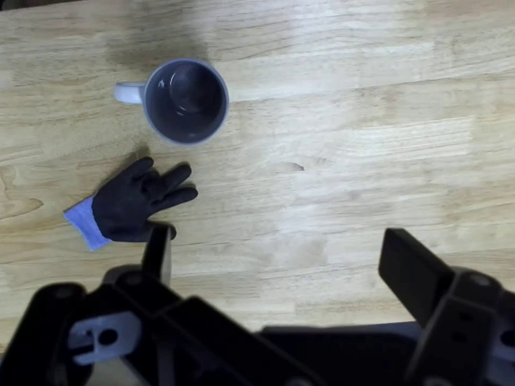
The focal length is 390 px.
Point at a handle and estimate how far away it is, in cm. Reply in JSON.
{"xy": [128, 93], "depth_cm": 40.2}
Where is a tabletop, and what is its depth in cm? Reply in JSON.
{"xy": [395, 188], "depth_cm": 54.5}
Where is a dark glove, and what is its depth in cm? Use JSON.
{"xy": [124, 211], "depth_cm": 54.8}
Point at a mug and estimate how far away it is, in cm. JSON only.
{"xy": [185, 102], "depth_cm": 49.8}
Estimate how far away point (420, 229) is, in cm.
56.8
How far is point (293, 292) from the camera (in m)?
0.616
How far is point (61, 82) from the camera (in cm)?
50.1
